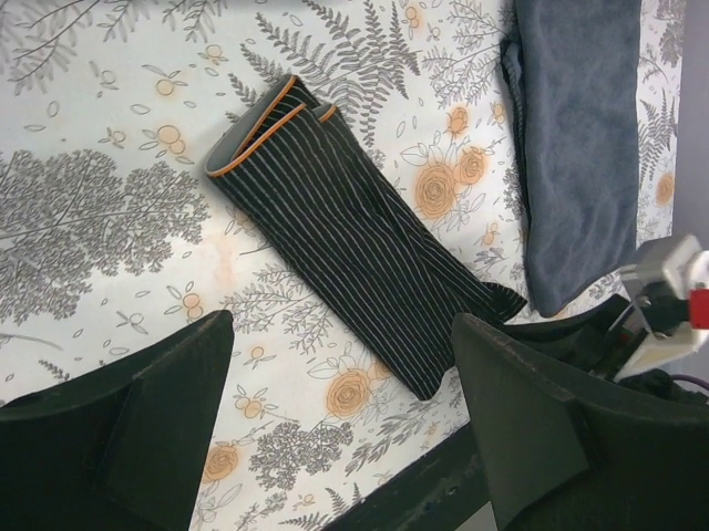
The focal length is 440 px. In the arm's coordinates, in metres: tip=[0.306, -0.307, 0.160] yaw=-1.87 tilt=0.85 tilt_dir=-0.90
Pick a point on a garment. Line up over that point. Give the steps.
Garment: at (291, 165)
Where the gripper would land: (220, 258)
Error right in the image ≈ 0.034 m
Error up in the image ≈ 0.055 m
Image right, in the arm's axes = (cos(yaw), sin(yaw)) = (cos(-1.87), sin(-1.87)) = (-0.295, -0.956)
Image up, in the arm's axes = (-sin(yaw), cos(yaw)) = (0.956, -0.295)
Move = error right × image right + error up × image up = 0.034 × (-0.295, -0.956) + 0.055 × (0.956, -0.295) = (0.043, -0.049) m
Goal = tip + move = (0.306, -0.307) + (0.043, -0.049) = (0.349, -0.356) m
Distance to move = √(0.043² + (-0.049)²) = 0.065 m
Lined up before the move (within 0.02 m)? 0.065 ≥ 0.02, so no
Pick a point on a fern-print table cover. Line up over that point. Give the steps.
Fern-print table cover: at (122, 246)
Where the gripper would land: (220, 258)
Error right in the image ≈ -0.054 m
Error up in the image ≈ 0.011 m
Image right, in the arm's axes = (cos(yaw), sin(yaw)) = (cos(-1.87), sin(-1.87)) = (-0.295, -0.956)
Image up, in the arm's axes = (-sin(yaw), cos(yaw)) = (0.956, -0.295)
Move = error right × image right + error up × image up = -0.054 × (-0.295, -0.956) + 0.011 × (0.956, -0.295) = (0.026, 0.048) m
Goal = tip + move = (0.306, -0.307) + (0.026, 0.048) = (0.332, -0.259) m
Distance to move = √(0.026² + 0.048²) = 0.055 m
Lined up before the move (within 0.02 m)? 0.055 ≥ 0.02, so no
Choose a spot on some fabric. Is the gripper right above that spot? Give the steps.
Fabric: at (569, 66)
Where the gripper would land: (220, 258)
Error right in the image ≈ 0.282 m
Error up in the image ≈ 0.138 m
Image right, in the arm's axes = (cos(yaw), sin(yaw)) = (cos(-1.87), sin(-1.87)) = (-0.295, -0.956)
Image up, in the arm's axes = (-sin(yaw), cos(yaw)) = (0.956, -0.295)
Move = error right × image right + error up × image up = 0.282 × (-0.295, -0.956) + 0.138 × (0.956, -0.295) = (0.049, -0.310) m
Goal = tip + move = (0.306, -0.307) + (0.049, -0.310) = (0.355, -0.617) m
Distance to move = √(0.049² + (-0.310)²) = 0.314 m
Lined up (within 0.02 m)? 0.314 ≥ 0.02, so no
